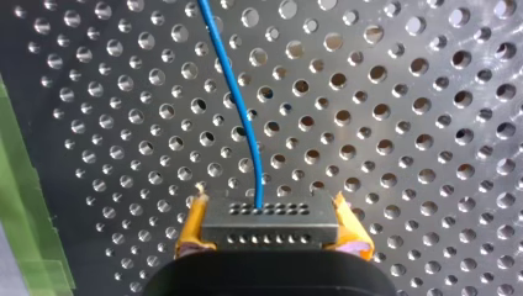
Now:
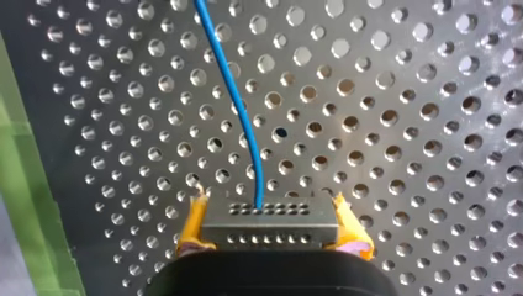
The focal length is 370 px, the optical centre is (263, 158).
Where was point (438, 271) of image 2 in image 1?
[428, 263]
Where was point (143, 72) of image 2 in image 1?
[133, 64]
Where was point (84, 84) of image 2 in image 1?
[73, 77]
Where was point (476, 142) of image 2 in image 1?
[468, 136]
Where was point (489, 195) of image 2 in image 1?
[479, 188]
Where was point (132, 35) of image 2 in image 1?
[121, 27]
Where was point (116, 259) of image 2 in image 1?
[108, 253]
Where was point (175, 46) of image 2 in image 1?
[166, 38]
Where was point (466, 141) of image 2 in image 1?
[458, 135]
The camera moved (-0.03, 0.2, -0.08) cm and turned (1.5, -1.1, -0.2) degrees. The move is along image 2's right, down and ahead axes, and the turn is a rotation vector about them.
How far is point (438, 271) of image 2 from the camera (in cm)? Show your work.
In image 1: (428, 263)
Lens distortion: small
With the camera's turn undone = (428, 263) rotated by (-1.5, 1.1, 0.2) degrees = (438, 275)
Disparity in y = 275 − 271 = 4 px, too small to triangulate
Depth by eye ≈ 22.6 cm
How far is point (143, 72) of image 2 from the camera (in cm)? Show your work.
In image 1: (133, 64)
Lens distortion: small
With the camera's turn undone = (133, 64) rotated by (-1.5, 1.1, 0.2) degrees = (142, 74)
Disparity in y = 74 − 72 = 2 px, too small to triangulate
Depth by eye ≈ 21.8 cm
